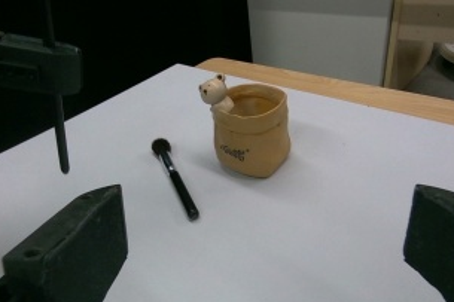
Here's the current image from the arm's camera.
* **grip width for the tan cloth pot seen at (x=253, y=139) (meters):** 0.08
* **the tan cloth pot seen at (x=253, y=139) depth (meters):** 0.32
